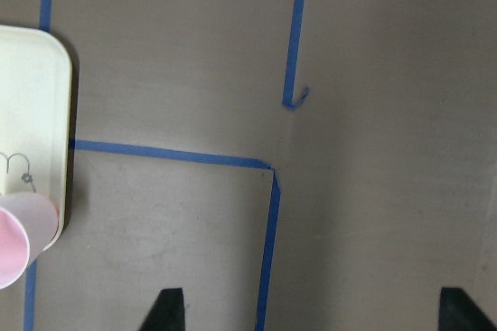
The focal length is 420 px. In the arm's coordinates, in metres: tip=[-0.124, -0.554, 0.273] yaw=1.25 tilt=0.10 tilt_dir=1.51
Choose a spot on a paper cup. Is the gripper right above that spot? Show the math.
Paper cup: pixel (24, 216)
Going straight down, the gripper lands at: (272, 177)
Gap right in the image ≈ -0.215 m
Gap up in the image ≈ -0.016 m
Image right, in the arm's axes = (cos(yaw), sin(yaw)) = (cos(1.25), sin(1.25)) = (0.315, 0.949)
Image up, in the arm's axes = (-sin(yaw), cos(yaw)) = (-0.949, 0.315)
Move = gap right × image right + gap up × image up = -0.215 × (0.315, 0.949) + (-0.016) × (-0.949, 0.315) = (-0.053, -0.209) m
Target = tip + move = (-0.124, -0.554) + (-0.053, -0.209) = (-0.177, -0.763) m
Distance to move = √((-0.053)² + (-0.209)²) = 0.216 m
Lined up (within 0.02 m)? 0.216 ≥ 0.02, so no
